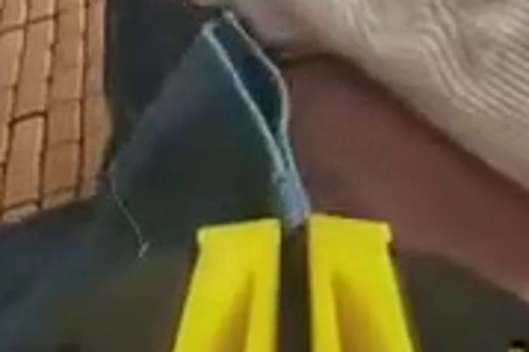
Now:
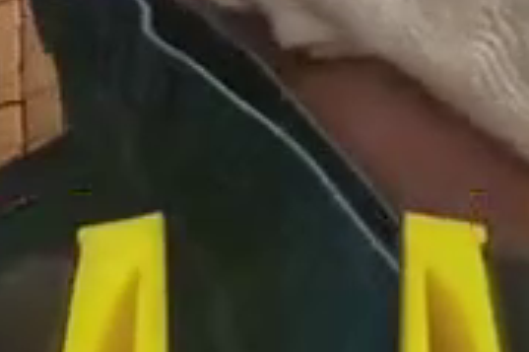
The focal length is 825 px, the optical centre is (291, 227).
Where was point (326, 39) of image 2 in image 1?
[292, 39]
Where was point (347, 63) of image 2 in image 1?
[310, 62]
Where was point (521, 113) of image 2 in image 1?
[457, 105]
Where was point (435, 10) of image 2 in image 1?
[386, 5]
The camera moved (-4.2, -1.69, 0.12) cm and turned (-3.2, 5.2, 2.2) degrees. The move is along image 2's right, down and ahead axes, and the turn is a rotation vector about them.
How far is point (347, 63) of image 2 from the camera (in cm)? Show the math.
Match in image 1: (310, 62)
Lens distortion: small
Corrected for the turn = (310, 62) rotated by (3.2, -5.2, -2.2) degrees = (227, 14)
Shift in x = 227 - 347 = -120 px
Pixels from centre = 227 - 291 = -64 px
Depth = (focal length × move right - pixels from centre × move ahead) / shift = (825 × (-4.2) - (-64) × 0.12) / (-120) = (-3465 - (-7.68)) / (-120) = -3457.32 / (-120) = 28.8 cm
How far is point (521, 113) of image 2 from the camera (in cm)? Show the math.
Match in image 1: (457, 105)
Lens distortion: too large to triangulate
Depth ≈ 23.5 cm
